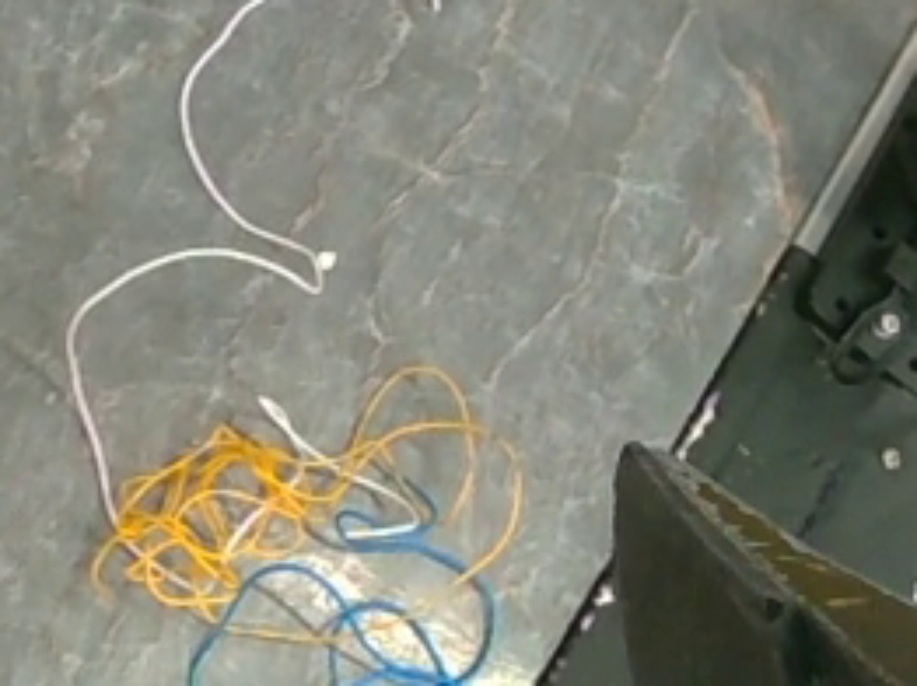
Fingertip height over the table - 32.0 centimeters.
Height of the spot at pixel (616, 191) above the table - 0.0 centimeters.
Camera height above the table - 46.4 centimeters.
